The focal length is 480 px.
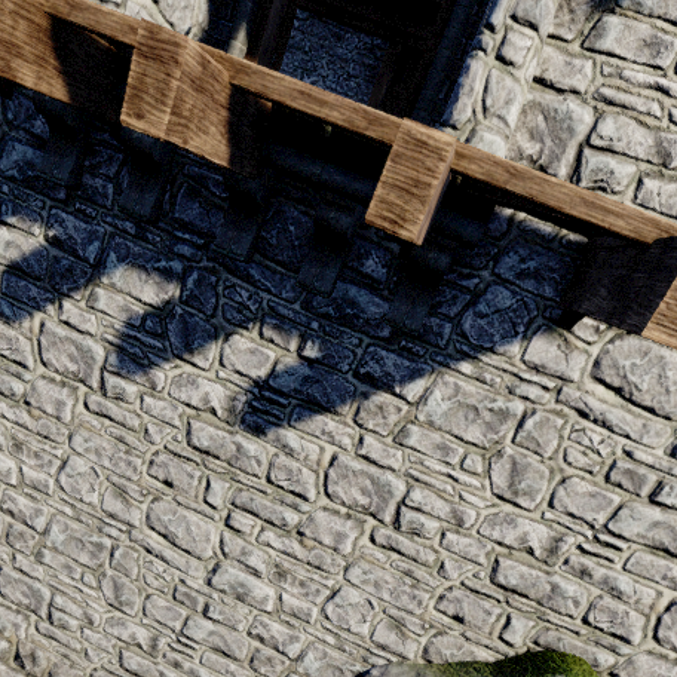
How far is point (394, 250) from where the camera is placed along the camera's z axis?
4.38 m

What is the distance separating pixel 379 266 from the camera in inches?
174

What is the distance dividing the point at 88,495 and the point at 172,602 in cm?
167

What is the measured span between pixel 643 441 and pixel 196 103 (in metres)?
4.40

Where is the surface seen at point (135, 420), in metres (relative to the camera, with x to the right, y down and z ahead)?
(-2.27, 0.94, 5.20)

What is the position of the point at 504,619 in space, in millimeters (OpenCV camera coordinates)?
(1733, 2955, 4691)

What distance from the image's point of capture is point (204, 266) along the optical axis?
477 cm

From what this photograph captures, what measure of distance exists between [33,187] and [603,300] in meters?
5.33

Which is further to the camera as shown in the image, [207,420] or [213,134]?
[207,420]

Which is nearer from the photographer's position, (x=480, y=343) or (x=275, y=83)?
(x=275, y=83)

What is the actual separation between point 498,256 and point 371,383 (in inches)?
63.0

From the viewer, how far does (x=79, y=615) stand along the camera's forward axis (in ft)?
19.2

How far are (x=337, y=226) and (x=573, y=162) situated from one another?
1946 millimetres

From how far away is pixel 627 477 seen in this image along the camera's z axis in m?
4.25

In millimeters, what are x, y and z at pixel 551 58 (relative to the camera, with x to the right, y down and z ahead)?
(1632, -2119, 3943)

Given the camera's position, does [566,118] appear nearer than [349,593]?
Yes

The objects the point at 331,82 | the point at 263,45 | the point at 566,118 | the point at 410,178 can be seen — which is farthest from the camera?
the point at 331,82

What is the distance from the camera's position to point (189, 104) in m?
2.88

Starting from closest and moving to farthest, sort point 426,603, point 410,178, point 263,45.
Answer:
point 410,178
point 426,603
point 263,45

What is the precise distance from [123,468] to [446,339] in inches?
153

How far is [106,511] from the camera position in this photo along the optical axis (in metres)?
5.49

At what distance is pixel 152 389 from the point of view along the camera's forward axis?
510cm

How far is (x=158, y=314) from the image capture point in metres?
4.94
